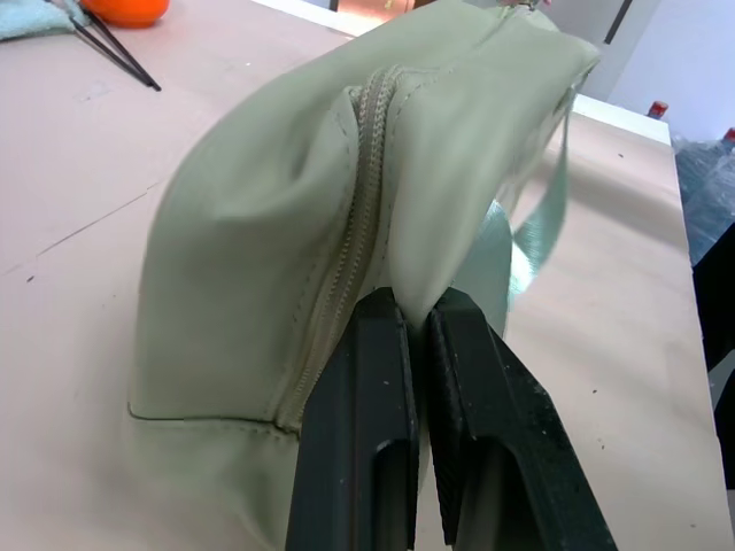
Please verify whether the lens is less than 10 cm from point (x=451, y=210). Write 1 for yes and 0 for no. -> 1
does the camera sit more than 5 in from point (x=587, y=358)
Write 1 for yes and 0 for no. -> 1
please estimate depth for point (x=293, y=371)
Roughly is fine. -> 11 cm.
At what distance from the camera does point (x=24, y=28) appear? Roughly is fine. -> 43 cm.
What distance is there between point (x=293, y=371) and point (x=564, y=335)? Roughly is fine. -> 23 cm.
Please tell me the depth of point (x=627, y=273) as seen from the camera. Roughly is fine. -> 35 cm.
